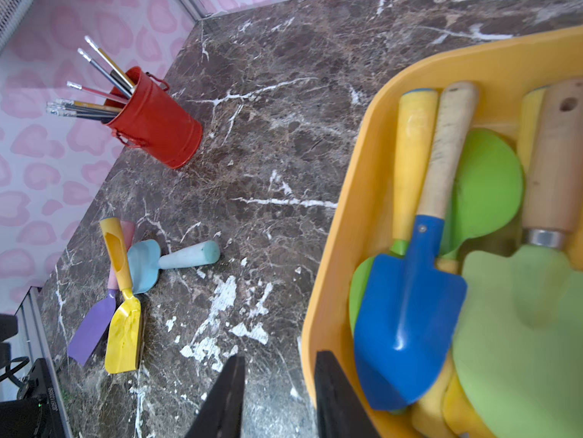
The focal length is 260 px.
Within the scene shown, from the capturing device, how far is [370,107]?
0.666 feet

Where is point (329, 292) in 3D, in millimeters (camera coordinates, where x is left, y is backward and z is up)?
(-25, -179, -48)

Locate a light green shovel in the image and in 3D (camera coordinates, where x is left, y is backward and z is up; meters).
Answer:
[545,351], at (-0.134, -0.145, -0.066)

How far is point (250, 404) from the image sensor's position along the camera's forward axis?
232 millimetres

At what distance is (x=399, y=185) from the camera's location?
19.7cm

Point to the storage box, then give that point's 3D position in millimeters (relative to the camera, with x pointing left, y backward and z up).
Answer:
(347, 215), at (-40, -189, 2)

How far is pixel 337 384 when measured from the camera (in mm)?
76

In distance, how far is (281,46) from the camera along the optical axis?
40.8cm

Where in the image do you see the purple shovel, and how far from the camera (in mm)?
[92, 330], 357 mm

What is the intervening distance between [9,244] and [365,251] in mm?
722

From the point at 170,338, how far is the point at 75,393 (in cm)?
20.5

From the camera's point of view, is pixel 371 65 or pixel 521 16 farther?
pixel 371 65

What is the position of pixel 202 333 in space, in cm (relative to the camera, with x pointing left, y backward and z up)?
(10.3, -28.5, -12.3)

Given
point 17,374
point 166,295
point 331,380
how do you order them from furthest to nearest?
point 17,374, point 166,295, point 331,380

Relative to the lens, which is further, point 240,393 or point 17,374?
point 17,374

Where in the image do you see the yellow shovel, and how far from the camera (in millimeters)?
(123, 334), 347 millimeters

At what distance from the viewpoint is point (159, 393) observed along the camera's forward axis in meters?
0.28

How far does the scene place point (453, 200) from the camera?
7.34 inches

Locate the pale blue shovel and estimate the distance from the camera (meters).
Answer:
[145,267], 0.364 meters

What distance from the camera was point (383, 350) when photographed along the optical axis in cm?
17.4

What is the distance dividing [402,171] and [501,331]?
10.8cm

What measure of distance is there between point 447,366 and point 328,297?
0.250 feet
